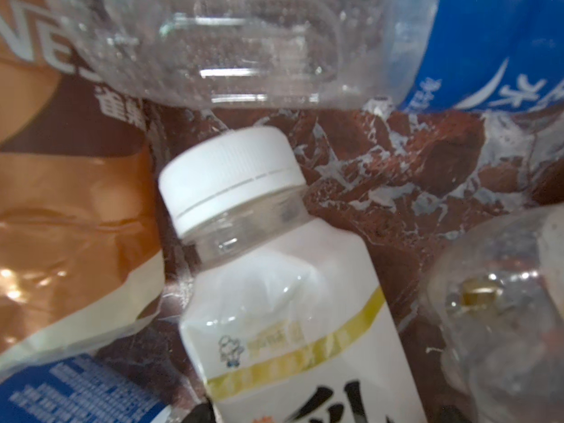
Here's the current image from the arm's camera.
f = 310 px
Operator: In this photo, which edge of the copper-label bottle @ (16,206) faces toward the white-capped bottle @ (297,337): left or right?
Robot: right
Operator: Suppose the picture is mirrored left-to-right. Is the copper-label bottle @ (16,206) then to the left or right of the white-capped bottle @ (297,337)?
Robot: right
